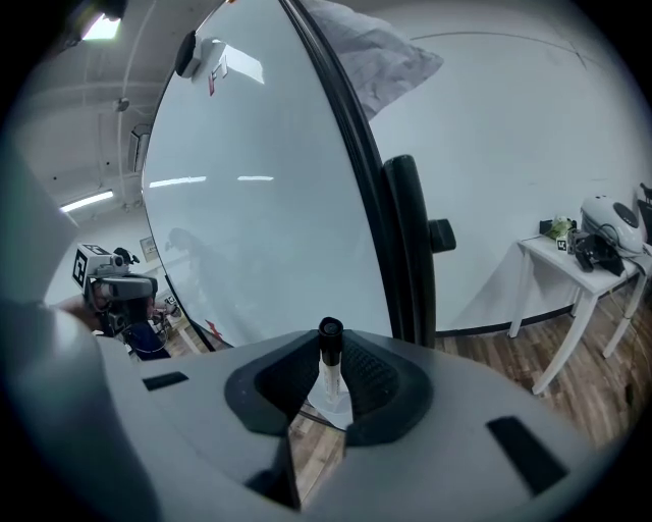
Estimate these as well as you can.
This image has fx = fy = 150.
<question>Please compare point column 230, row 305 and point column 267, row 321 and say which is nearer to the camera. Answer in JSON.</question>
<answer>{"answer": "point column 267, row 321"}</answer>
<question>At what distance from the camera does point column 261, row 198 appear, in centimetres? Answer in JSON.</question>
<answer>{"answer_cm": 15.6}</answer>
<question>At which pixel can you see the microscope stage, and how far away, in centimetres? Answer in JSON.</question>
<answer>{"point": null, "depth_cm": null}</answer>
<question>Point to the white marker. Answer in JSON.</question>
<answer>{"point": [328, 368]}</answer>
